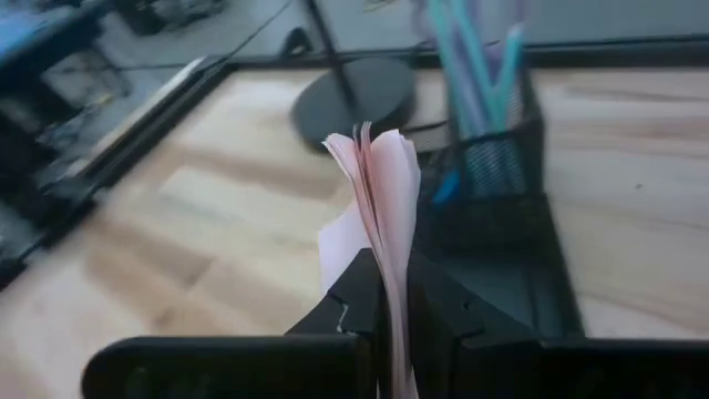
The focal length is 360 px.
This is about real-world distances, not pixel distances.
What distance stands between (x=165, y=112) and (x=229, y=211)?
315 millimetres

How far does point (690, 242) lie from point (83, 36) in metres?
1.216

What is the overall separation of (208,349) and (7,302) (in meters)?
0.594

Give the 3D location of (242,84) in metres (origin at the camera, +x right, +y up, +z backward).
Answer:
(-0.195, 0.203, -0.613)

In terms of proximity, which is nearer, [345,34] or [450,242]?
[450,242]

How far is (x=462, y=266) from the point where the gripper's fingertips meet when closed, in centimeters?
16.9

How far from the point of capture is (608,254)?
0.238m

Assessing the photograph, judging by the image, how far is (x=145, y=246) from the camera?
1.367ft

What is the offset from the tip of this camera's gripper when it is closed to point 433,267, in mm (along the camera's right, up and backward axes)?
(9, 2, 18)

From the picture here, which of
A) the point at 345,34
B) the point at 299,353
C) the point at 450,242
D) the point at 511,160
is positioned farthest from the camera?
the point at 345,34

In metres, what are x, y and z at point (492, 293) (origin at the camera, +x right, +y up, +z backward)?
(0.093, -0.061, -0.243)

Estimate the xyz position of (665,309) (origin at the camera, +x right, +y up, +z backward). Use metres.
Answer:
(0.181, -0.062, -0.208)

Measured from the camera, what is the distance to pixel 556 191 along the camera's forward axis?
28.2 cm

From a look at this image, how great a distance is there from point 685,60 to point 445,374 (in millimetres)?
409

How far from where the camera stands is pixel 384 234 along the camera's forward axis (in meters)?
0.097

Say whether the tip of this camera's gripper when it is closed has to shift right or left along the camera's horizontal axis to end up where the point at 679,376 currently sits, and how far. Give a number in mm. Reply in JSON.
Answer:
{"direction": "right", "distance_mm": 22}

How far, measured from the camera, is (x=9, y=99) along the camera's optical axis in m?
0.832

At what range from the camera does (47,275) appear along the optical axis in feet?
1.472

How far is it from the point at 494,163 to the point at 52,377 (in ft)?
1.436

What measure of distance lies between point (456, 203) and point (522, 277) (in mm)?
67

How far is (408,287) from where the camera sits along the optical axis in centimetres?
8.8

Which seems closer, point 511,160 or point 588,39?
point 511,160

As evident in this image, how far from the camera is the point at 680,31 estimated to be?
322 mm

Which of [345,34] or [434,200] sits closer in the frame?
[434,200]

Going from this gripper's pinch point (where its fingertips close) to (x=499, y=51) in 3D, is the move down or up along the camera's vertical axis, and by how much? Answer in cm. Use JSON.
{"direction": "up", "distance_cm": 12.3}

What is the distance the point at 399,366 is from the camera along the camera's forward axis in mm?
83

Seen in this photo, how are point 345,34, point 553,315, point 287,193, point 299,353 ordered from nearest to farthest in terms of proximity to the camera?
point 299,353, point 553,315, point 287,193, point 345,34
